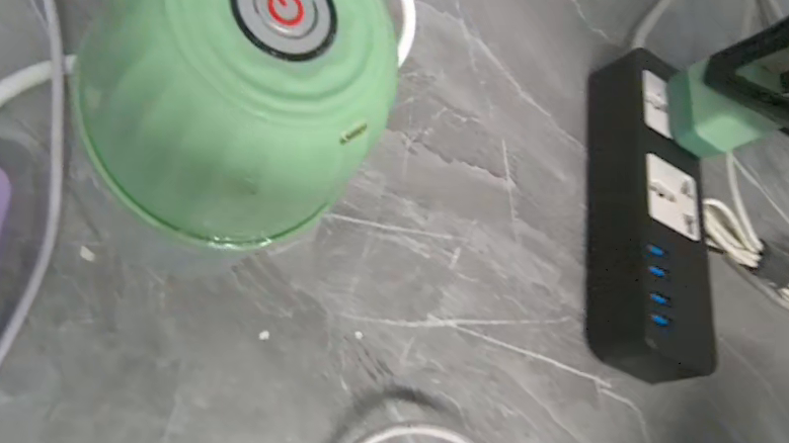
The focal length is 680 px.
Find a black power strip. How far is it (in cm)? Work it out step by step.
Position in the image: (649, 229)
Endpoints: (626, 53), (654, 383)
Span in the image = √((654 - 626)² + (383 - 53)²) = 331 px
True span ≈ 15.8 cm
Distance = focal length · true span / span in the image = 680 · 15.8 / 331 = 32.5 cm
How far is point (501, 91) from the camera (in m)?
0.358
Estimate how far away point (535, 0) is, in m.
0.401
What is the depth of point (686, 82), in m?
0.356
